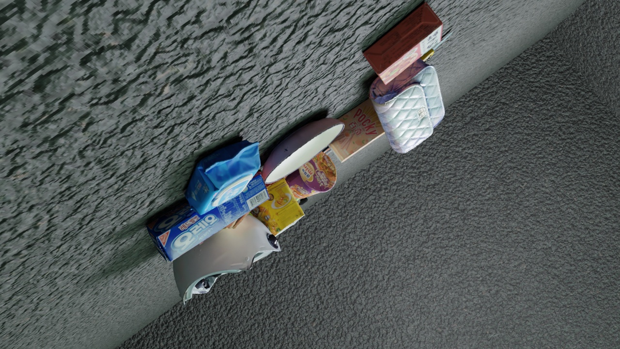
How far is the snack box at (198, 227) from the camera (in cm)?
76.1
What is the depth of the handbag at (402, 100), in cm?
89.5
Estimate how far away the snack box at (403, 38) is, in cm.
69.4
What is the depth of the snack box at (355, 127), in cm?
97.8
